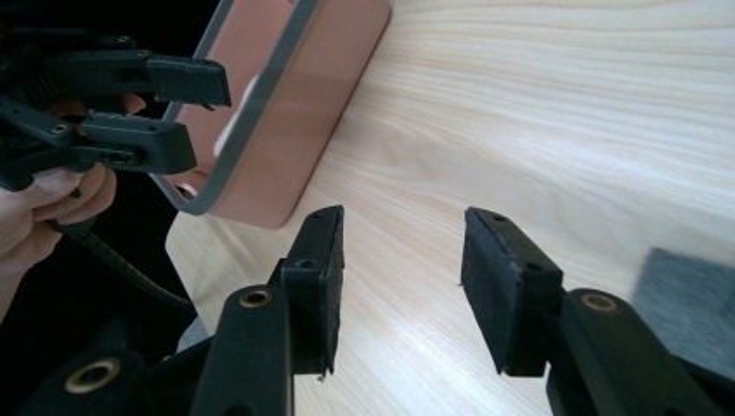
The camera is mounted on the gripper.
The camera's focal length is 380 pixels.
Prompt: Estimate the camera's range to the spot at <221, 279>. Give it in centimetres. Answer in JSON.
Response: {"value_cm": 40.3}

Prompt: What's the depth to the spot at <541, 137> in centimetres? Answer in JSON.
Response: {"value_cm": 21.7}

Prompt: which is deeper the spot at <177, 375> or the spot at <482, 394>
Answer in JSON.
Response: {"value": "spot at <482, 394>"}

Prompt: Depth reading at the spot at <61, 111> in centimetres? Answer in JSON.
Response: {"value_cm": 20.3}

